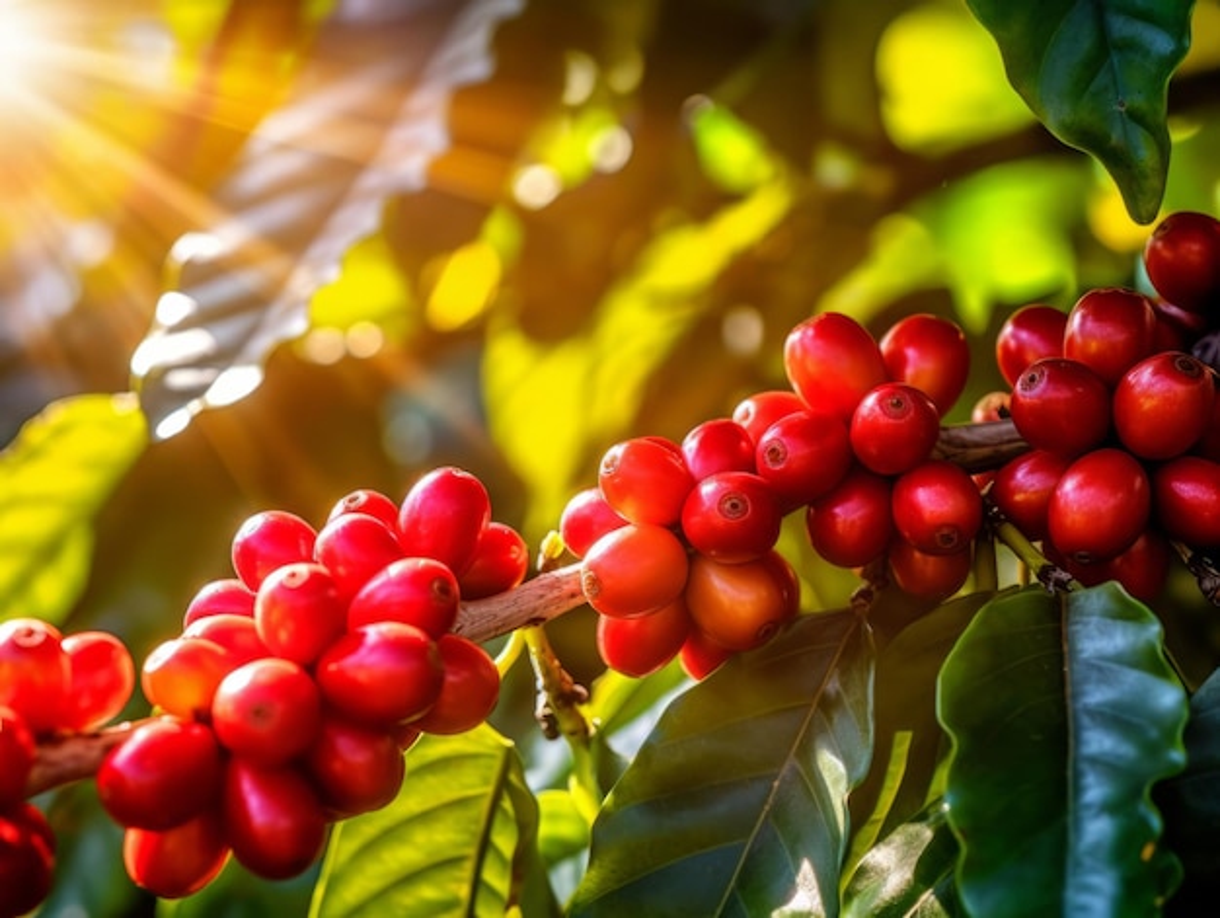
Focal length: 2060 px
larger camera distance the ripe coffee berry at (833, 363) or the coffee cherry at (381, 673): the ripe coffee berry
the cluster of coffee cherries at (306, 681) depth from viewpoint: 9.6 inches
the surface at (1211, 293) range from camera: 11.6 inches
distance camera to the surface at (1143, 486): 10.6 inches
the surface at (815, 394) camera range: 11.5 inches
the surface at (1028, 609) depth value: 10.6 inches
